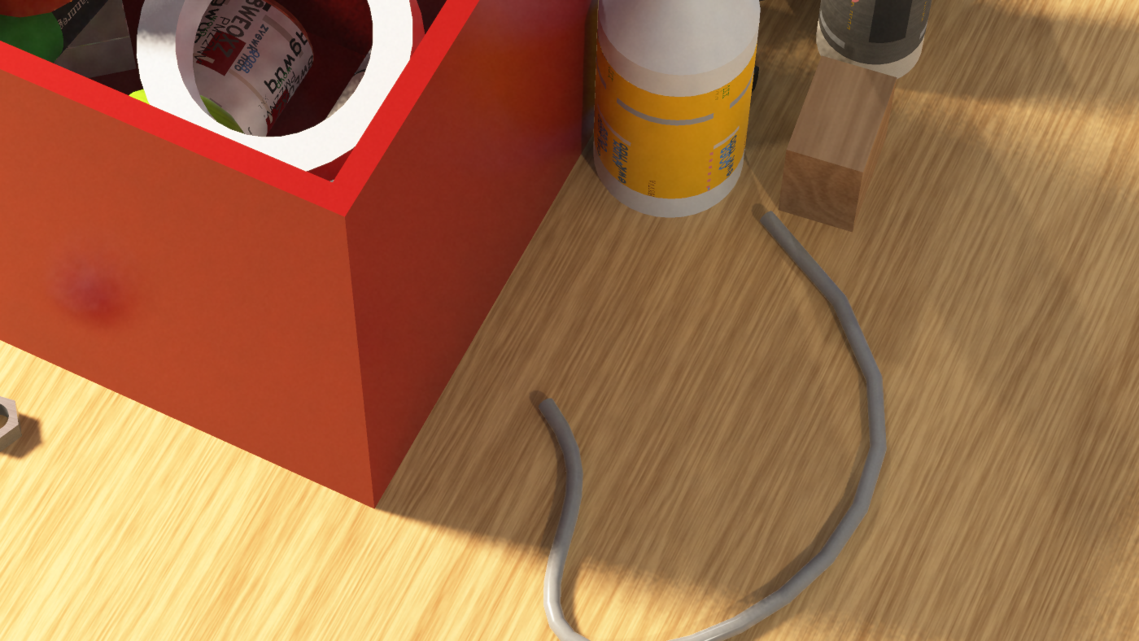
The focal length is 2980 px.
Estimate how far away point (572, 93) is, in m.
1.215
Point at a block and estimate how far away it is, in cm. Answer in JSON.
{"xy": [836, 143], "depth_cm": 121.9}
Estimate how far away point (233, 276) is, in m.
1.072
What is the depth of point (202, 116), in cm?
111.2
